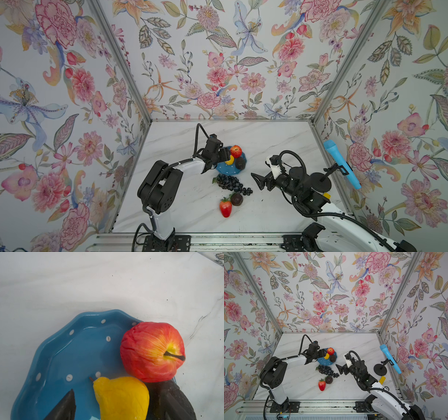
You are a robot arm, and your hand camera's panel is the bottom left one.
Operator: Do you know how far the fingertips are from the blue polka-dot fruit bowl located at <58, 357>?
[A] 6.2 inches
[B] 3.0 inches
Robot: [B] 3.0 inches
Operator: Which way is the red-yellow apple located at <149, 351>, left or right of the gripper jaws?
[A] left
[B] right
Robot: [B] right
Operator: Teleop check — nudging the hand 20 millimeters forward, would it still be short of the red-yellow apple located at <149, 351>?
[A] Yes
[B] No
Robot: [A] Yes
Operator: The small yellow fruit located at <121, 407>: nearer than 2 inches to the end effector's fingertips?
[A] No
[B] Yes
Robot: [B] Yes
